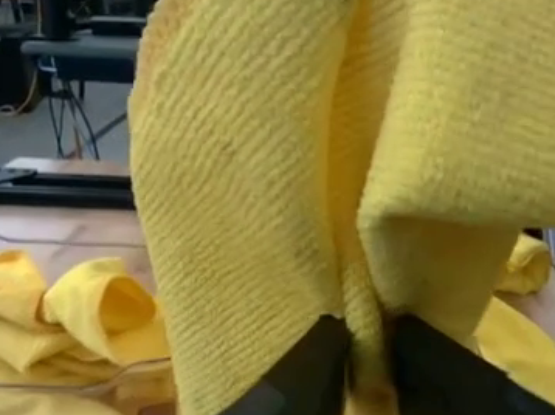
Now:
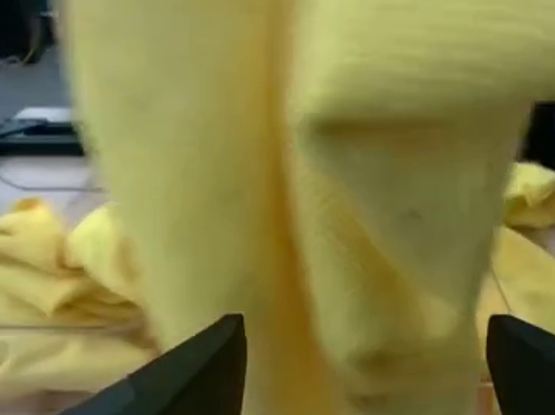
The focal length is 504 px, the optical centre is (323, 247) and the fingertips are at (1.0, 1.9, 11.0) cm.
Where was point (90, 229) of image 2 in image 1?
[71, 284]
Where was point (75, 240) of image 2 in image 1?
[55, 295]
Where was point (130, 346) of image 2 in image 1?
[103, 406]
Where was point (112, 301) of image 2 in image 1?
[88, 358]
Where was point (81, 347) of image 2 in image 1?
[51, 407]
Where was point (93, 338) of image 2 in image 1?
[65, 397]
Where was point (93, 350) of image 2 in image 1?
[64, 410]
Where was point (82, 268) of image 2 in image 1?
[61, 324]
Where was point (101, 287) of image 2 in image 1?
[78, 343]
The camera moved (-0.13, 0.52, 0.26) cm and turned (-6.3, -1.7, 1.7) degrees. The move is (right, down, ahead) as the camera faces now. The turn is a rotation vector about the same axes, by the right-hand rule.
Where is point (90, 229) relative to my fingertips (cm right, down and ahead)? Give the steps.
In image 1: (71, 284)
Lens distortion: small
With the camera's turn undone = (71, 284) rotated by (6.3, 1.7, -1.7) degrees = (90, 235)
Parallax in y = 235 - 229 = 6 px, too small to triangulate
Estimated depth ≈ 31.8 cm
Right of the camera = (x - centre x) · depth / focal length = (90 - 323) · 31.8 / 504 = -14.7 cm
Down from the camera = (y - centre y) · depth / focal length = (229 - 247) · 31.8 / 504 = -1.1 cm
From the fingertips = (right, down, depth) - fingertips = (-14.7, -1.1, 31.8) - (1.0, 1.9, 11.0) = (-15.7, -3.0, 20.8) cm
Between the fingers? no
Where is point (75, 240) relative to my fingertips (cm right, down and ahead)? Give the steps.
In image 1: (55, 295)
Lens distortion: small
With the camera's turn undone = (55, 295) rotated by (6.3, 1.7, -1.7) degrees = (76, 247)
Parallax in y = 247 - 240 = 7 px, too small to triangulate
Estimated depth ≈ 31.9 cm
Right of the camera ≈ -15.9 cm
Down from the camera ≈ -0.5 cm
From the fingertips = (right, down, depth) - fingertips = (-15.9, -0.5, 31.9) - (1.0, 1.9, 11.0) = (-16.9, -2.4, 20.9) cm
Between the fingers? no
